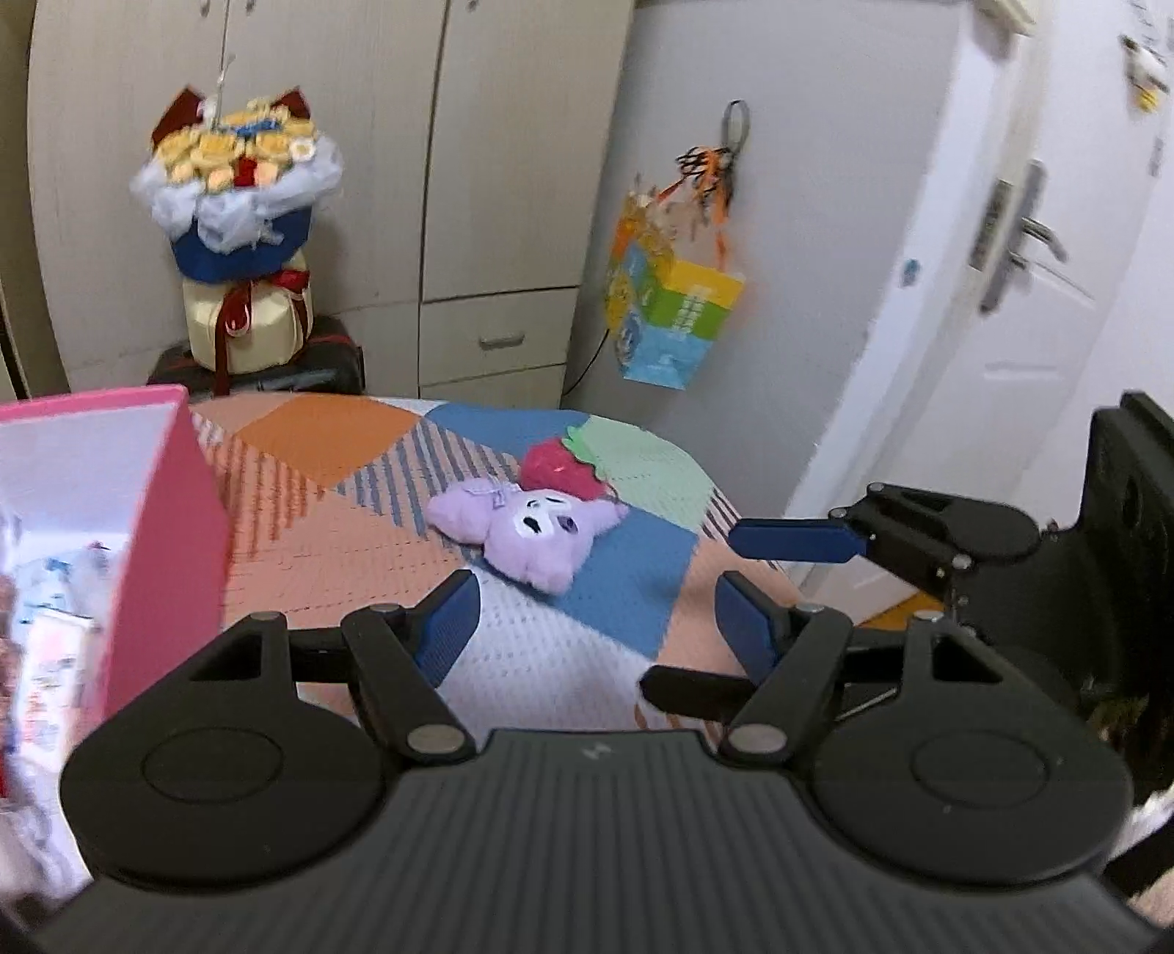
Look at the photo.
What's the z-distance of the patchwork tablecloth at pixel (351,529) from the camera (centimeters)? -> Its depth is about 32.5 cm.
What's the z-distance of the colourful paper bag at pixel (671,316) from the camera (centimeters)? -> Its depth is about 70.5 cm.
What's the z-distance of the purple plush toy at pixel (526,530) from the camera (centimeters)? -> Its depth is about 30.4 cm.
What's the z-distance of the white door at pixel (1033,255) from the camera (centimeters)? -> Its depth is about 53.6 cm.
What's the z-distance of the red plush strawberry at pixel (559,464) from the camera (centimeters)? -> Its depth is about 36.6 cm.
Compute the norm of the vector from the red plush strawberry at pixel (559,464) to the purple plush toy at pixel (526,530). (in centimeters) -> Roughly 7.3 cm.
